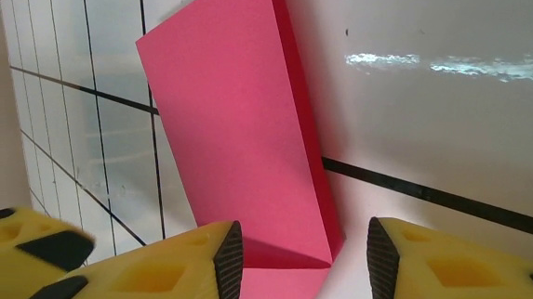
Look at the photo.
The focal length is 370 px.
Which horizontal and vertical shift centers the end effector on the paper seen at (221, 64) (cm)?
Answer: 3.0 to the left / 2.5 up
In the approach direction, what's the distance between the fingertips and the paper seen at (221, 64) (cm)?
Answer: 5.8
